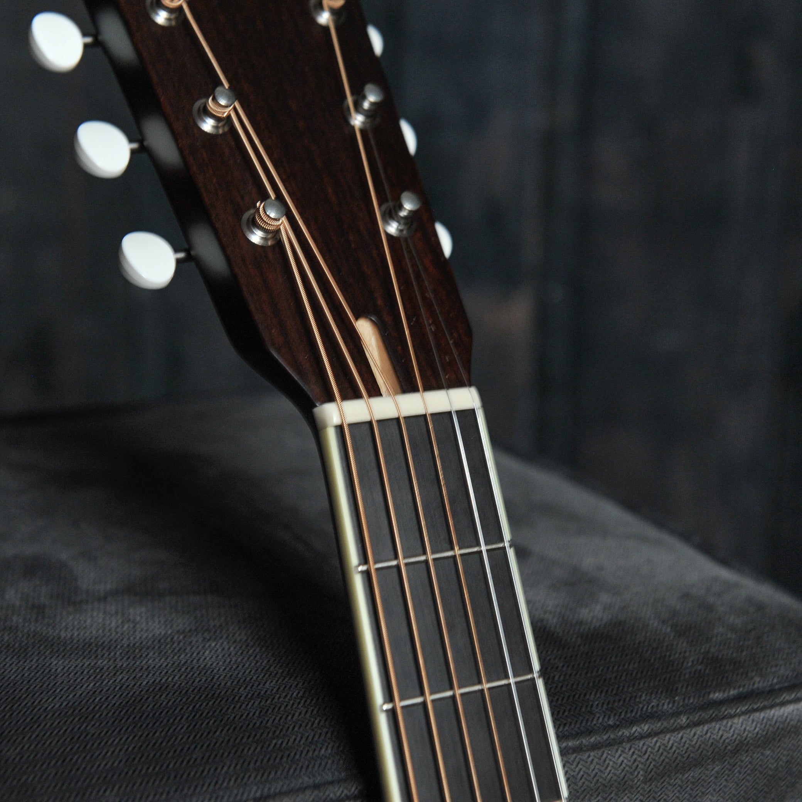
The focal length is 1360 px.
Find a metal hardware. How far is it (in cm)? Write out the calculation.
Pixel: (215, 111)
Opposite edges: (202, 130), (230, 89)
Size in the image = √((230 − 202)² + (130 − 89)²) = 50 px
Actual size ≈ 1.4 cm
Distance = focal length × actual size / size in the image = 1360 × 1.4 / 50 = 38.1 cm
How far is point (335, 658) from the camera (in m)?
0.386
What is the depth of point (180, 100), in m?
0.385
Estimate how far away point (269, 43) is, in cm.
41.3
